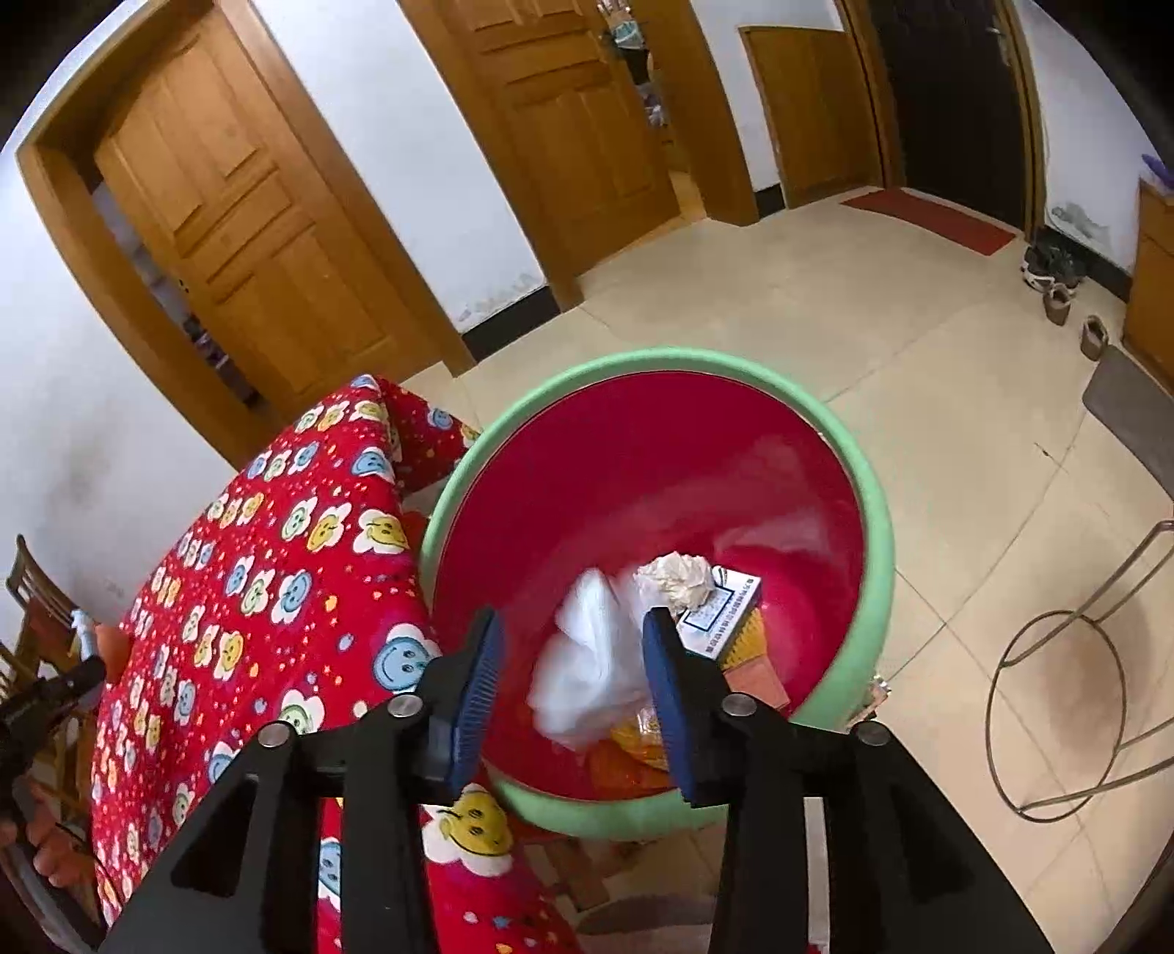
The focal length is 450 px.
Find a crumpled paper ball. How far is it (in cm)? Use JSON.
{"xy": [676, 576], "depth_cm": 36.7}
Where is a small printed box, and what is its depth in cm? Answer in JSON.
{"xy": [723, 613], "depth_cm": 36.4}
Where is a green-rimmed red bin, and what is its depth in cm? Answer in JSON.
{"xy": [876, 506], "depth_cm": 14.2}
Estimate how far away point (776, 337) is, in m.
1.05
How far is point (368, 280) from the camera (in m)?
1.35
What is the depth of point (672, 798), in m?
0.12
